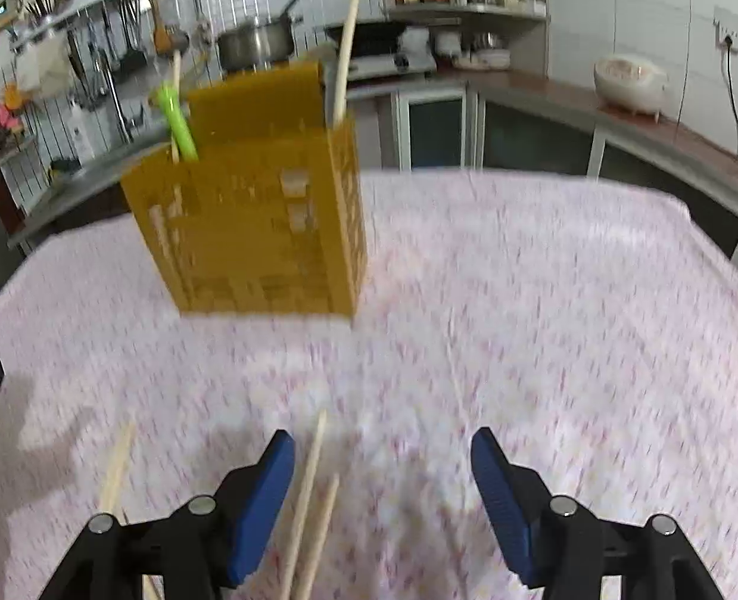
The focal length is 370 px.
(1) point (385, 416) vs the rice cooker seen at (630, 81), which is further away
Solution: The rice cooker seen at (630, 81)
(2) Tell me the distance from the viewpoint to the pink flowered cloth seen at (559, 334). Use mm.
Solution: Approximately 227 millimeters
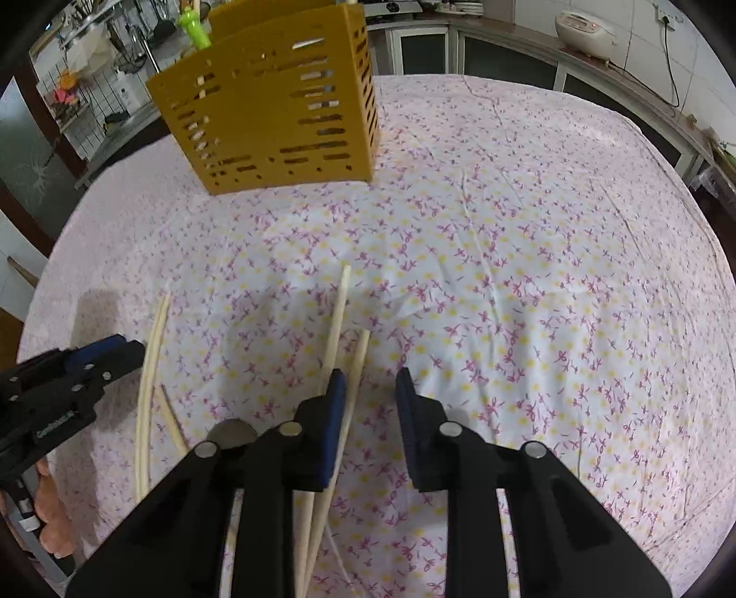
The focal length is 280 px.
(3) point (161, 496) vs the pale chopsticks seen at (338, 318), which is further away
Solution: The pale chopsticks seen at (338, 318)
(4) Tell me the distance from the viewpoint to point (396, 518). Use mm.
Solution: Approximately 99 millimeters
